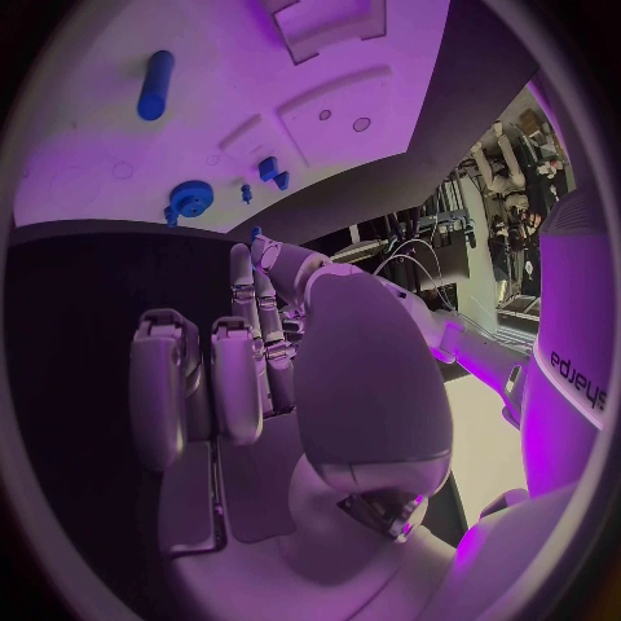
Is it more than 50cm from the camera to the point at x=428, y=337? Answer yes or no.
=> No
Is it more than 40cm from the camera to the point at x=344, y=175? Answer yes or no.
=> No
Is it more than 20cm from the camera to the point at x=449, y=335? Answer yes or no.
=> Yes
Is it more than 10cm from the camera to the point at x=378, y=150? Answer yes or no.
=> Yes
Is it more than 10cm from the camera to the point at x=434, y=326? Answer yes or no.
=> Yes
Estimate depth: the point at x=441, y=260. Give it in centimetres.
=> Roughly 117.5cm
